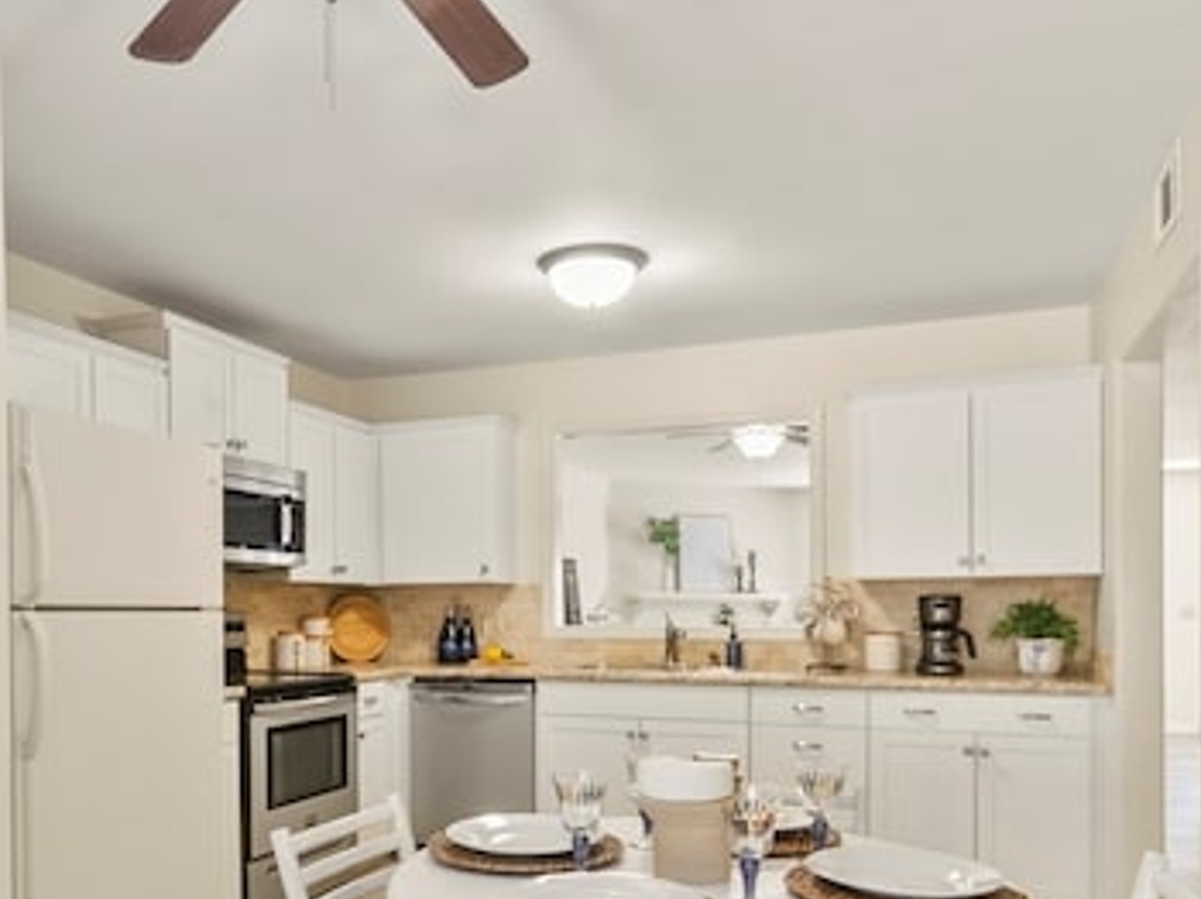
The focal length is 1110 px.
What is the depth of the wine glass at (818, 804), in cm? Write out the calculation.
Edges: (813, 767), (829, 847)
Physical span ≈ 15.1 cm
Span in pixels = √((829 − 813)² + (847 − 767)²) = 82 px
Distance = focal length × physical span / span in pixels = 1110 × 15.1 / 82 = 204.4 cm
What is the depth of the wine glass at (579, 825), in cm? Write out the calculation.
Edges: (572, 772), (589, 866)
Physical span ≈ 17.5 cm
Span in pixels = √((589 − 572)² + (866 − 772)²) = 96 px
Distance = focal length × physical span / span in pixels = 1110 × 17.5 / 96 = 202.3 cm
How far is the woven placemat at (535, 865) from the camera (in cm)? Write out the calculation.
Edges: (430, 856), (624, 856)
Physical span ≈ 35.0 cm
Span in pixels = 624 − 430 = 194 px
Distance = focal length × physical span / span in pixels = 1110 × 35.0 / 194 = 200.3 cm
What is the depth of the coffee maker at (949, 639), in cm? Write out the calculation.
Edges: (946, 592), (946, 677)
Physical span ≈ 35.6 cm
Span in pixels = 677 − 592 = 85 px
Distance = focal length × physical span / span in pixels = 1110 × 35.6 / 85 = 464.9 cm
